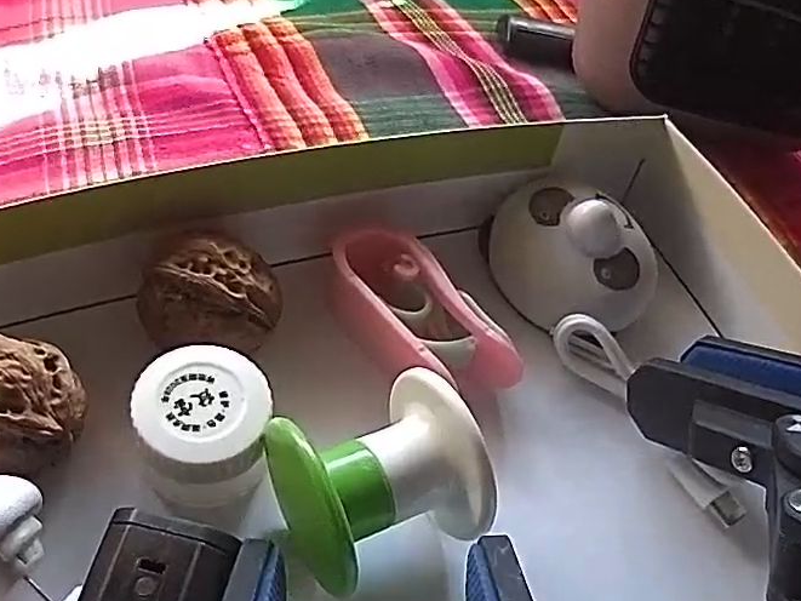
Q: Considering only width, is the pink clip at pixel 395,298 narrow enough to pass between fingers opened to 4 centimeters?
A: Yep.
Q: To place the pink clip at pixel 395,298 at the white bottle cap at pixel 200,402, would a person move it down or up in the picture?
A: Down.
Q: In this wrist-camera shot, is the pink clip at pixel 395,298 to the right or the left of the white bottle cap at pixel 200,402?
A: Right.
